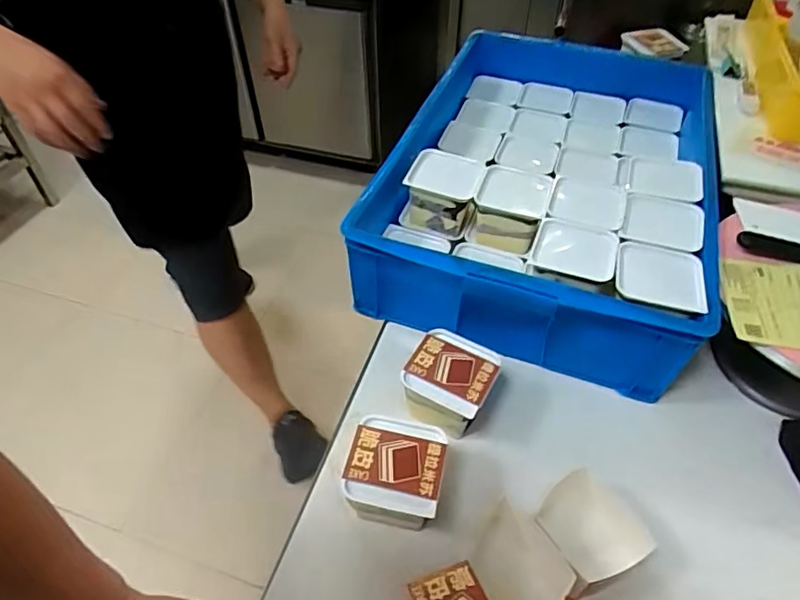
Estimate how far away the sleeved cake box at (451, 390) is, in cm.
64.3
